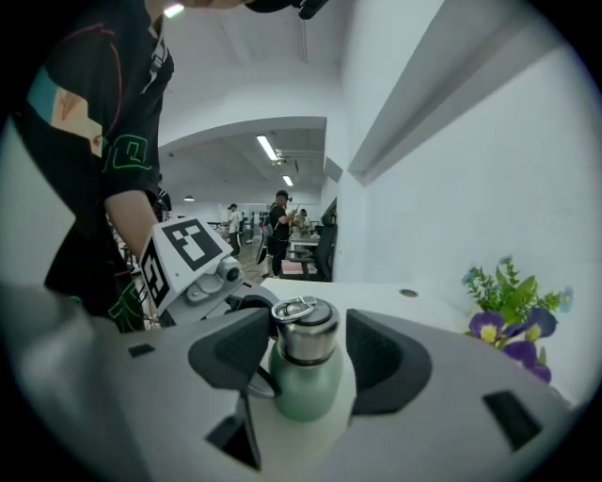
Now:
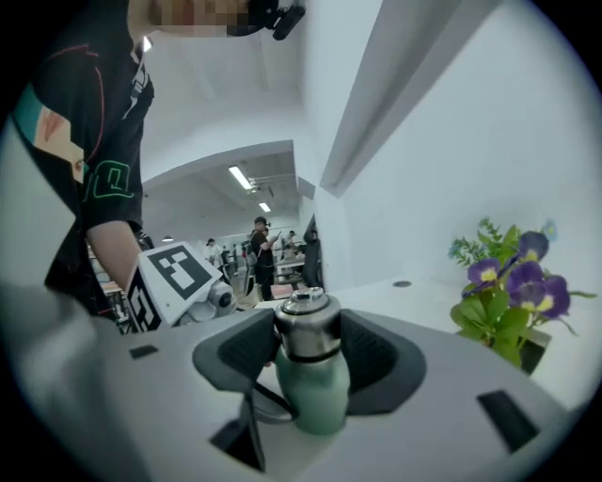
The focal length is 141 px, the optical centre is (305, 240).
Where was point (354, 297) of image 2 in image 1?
[360, 295]
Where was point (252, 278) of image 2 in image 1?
[265, 248]
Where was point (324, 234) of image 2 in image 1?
[343, 221]
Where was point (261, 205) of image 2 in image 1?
[284, 178]
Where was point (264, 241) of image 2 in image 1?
[283, 215]
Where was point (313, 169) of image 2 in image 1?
[343, 153]
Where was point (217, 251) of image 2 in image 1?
[236, 217]
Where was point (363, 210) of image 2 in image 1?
[388, 206]
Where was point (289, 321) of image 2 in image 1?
moved
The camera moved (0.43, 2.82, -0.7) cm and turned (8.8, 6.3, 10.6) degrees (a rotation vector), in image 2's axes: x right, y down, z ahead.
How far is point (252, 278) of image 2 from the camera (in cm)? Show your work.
In image 1: (265, 248)
Lens distortion: small
With the camera's turn undone = (265, 248) rotated by (-8.8, -6.3, -10.6) degrees = (251, 280)
Parallax in y = 280 - 278 = 2 px, too small to triangulate
Depth: about 205.1 cm
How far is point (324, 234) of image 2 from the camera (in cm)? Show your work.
In image 1: (343, 221)
Lens distortion: small
With the camera's turn undone = (343, 221) rotated by (-8.8, -6.3, -10.6) degrees = (324, 238)
Parallax in y = 238 - 234 = 4 px, too small to triangulate
Depth: about 122.3 cm
